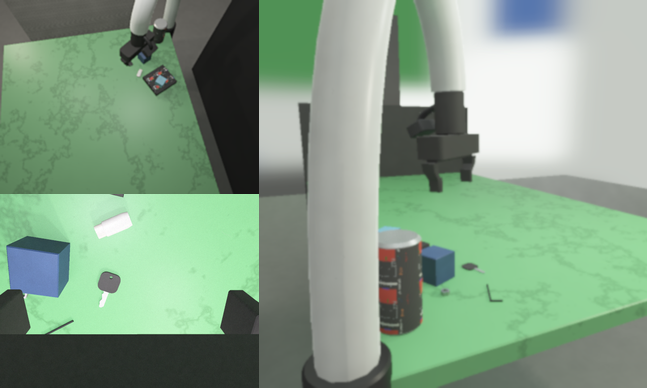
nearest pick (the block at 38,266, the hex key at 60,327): The block
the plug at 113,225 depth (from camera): 0.223 m
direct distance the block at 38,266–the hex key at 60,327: 0.118 m
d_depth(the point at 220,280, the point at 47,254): 0.074 m
